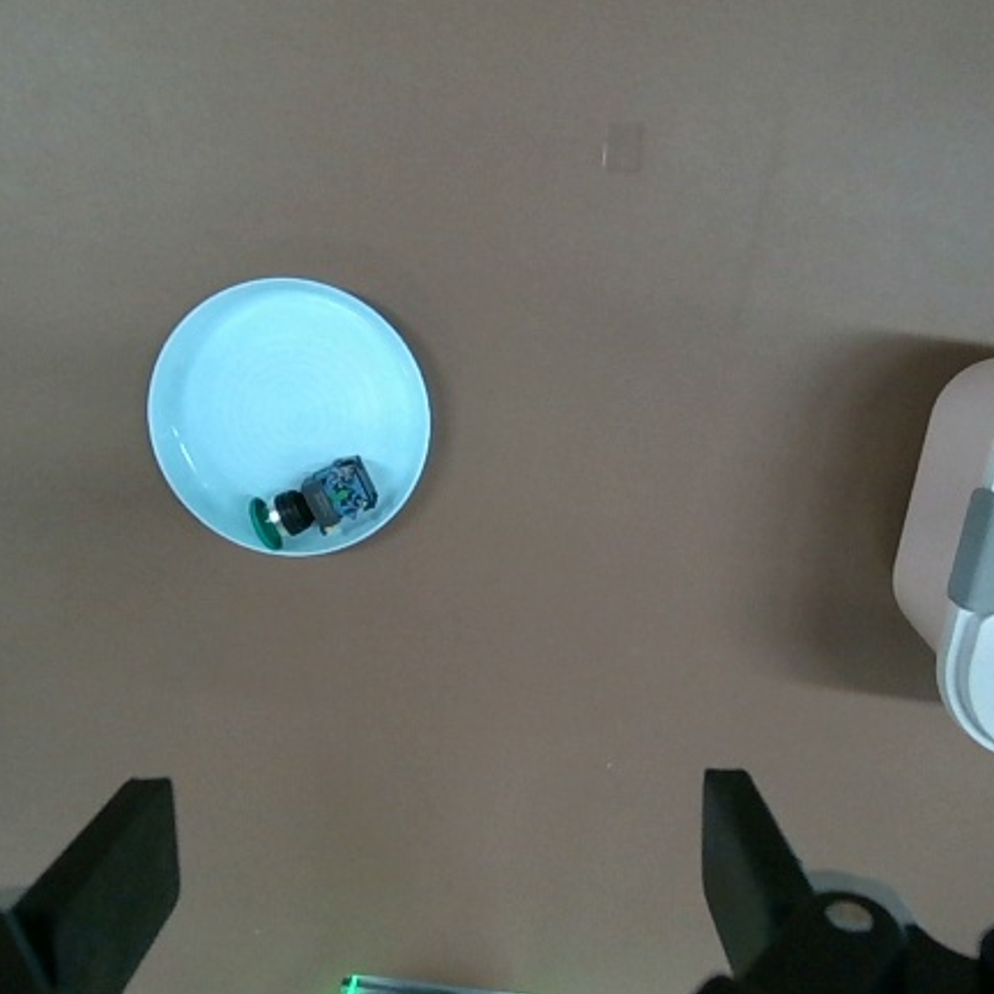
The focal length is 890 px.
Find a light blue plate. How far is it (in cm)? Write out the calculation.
Pixel: (281, 376)
Edge pixels: (148, 417), (429, 417)
Span in the image = 429 − 148 = 281 px
Actual span ≈ 18.5 cm
Distance = focal length × actual span ÷ span in the image = 890 × 18.5 ÷ 281 = 58.6 cm
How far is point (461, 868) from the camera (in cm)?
67.5
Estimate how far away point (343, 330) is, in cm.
58.2
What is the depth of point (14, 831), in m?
0.670
